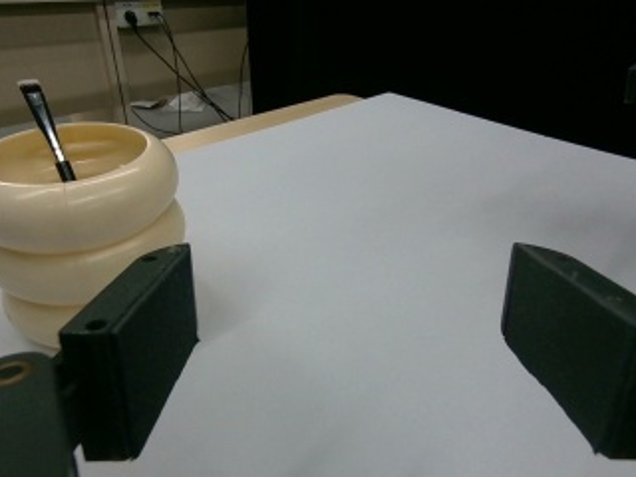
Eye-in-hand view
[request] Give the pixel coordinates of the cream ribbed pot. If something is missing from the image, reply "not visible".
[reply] (64, 229)
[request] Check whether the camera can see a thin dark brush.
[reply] Yep.
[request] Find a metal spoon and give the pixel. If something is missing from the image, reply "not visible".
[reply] not visible
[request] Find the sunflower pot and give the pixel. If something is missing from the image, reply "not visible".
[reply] not visible
